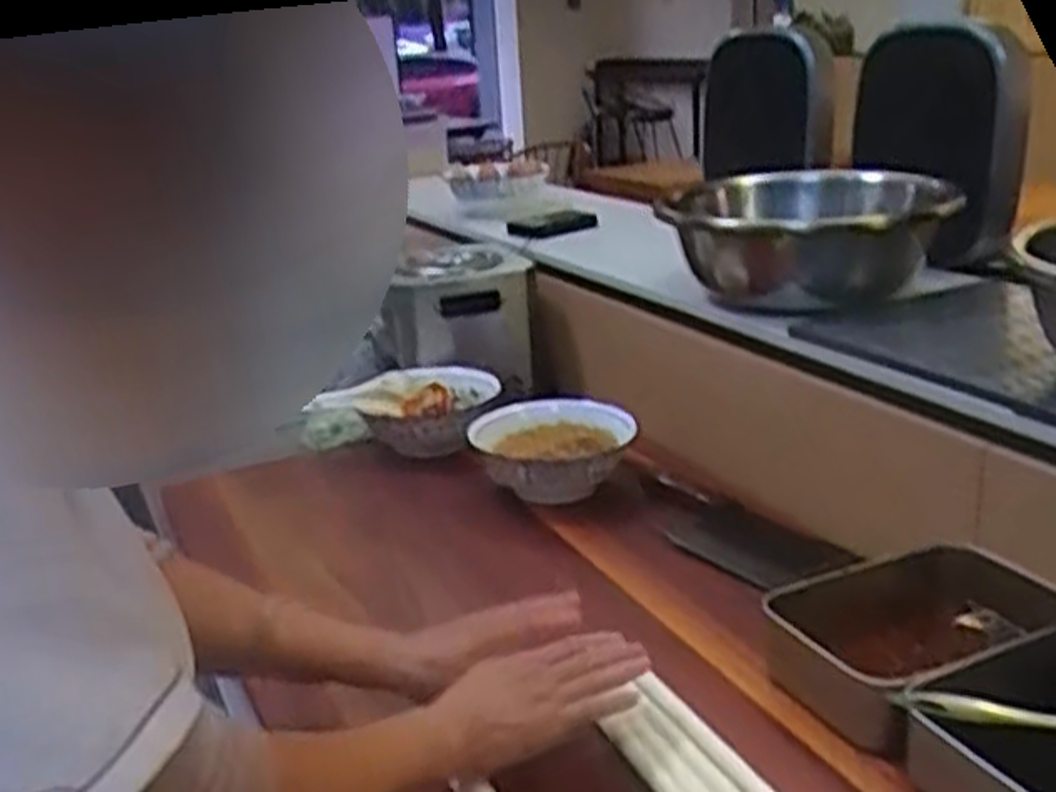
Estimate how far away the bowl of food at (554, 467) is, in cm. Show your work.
Edges: (466, 432), (638, 432)
True size ≈ 19.9 cm
Size in the image = 638 - 466 = 172 px
Focal length ≈ 1090 px
Distance = focal length * true size / size in the image = 1090 * 19.9 / 172 = 126.1 cm
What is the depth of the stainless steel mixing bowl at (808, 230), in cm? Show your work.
Edges: (652, 209), (963, 209)
True size ≈ 34.1 cm
Size in the image = 963 - 652 = 311 px
Distance = focal length * true size / size in the image = 1090 * 34.1 / 311 = 119.5 cm
